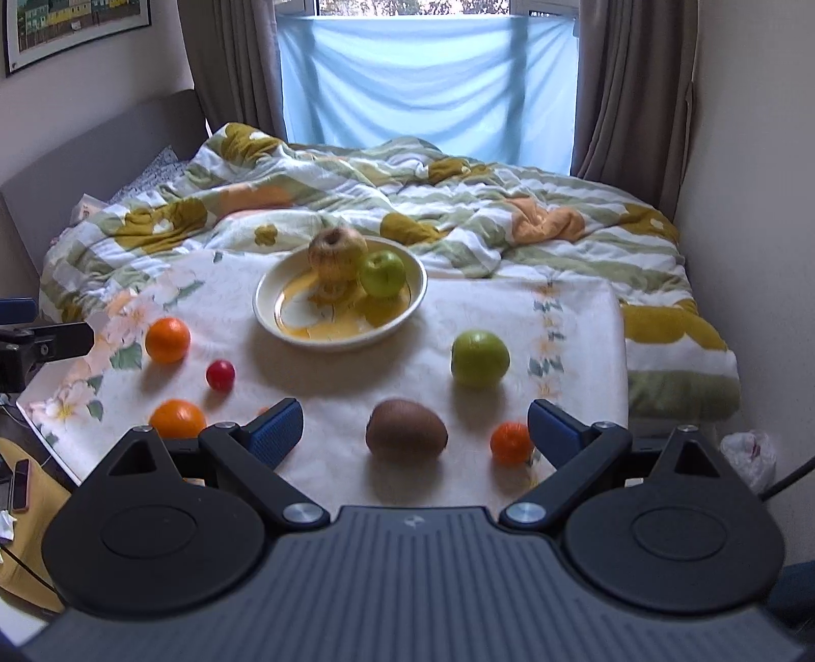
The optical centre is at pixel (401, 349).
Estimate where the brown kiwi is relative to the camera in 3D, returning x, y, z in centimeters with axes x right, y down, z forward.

(-0.4, 8.6, 27.9)

